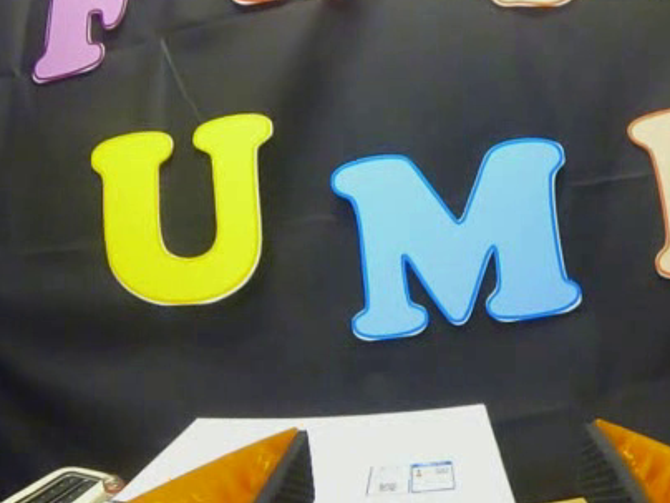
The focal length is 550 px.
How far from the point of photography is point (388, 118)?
0.75m

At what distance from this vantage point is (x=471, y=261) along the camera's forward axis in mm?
737

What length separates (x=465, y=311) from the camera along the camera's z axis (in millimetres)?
741

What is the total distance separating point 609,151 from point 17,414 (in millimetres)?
1137

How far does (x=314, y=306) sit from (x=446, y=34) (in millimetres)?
505

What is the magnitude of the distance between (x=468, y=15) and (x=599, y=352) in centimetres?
62.4

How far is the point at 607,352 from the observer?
70.6 centimetres

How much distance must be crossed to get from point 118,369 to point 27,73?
602mm

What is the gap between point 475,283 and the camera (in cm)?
73.8

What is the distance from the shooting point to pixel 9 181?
2.667 feet

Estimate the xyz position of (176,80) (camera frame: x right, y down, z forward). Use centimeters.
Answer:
(-26.2, -29.7, 77.6)

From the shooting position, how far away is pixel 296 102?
75.9 centimetres

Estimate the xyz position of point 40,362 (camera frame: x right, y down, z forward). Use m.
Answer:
(-0.534, 0.229, 0.820)

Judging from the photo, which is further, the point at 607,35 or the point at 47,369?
the point at 47,369

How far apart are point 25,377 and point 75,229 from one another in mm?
327

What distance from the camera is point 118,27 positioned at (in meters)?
0.79

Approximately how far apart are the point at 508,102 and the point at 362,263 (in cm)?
34.7

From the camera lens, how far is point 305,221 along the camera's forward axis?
30.22 inches

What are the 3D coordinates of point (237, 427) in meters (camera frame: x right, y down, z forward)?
(-0.139, 0.269, 0.677)

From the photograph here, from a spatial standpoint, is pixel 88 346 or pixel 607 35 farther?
pixel 88 346
